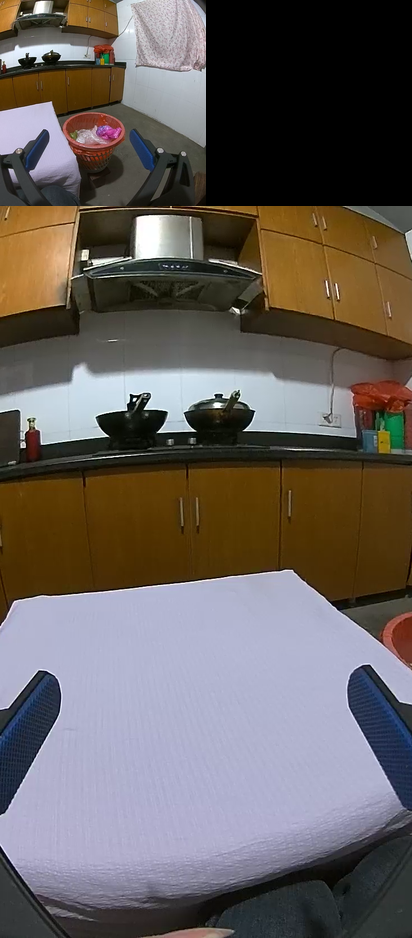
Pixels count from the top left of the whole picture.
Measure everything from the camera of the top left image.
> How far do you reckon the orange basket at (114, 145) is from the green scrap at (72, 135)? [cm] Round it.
The segment joining the orange basket at (114, 145) and the green scrap at (72, 135) has a length of 19cm.
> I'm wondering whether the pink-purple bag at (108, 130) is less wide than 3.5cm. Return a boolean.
False
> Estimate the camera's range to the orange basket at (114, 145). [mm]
Looking through the camera, the orange basket at (114, 145) is about 328mm away.
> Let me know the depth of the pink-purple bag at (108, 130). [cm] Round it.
Measured from the camera, the pink-purple bag at (108, 130) is 43cm away.
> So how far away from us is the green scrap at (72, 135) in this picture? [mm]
The green scrap at (72, 135) appears at a camera distance of 422mm.
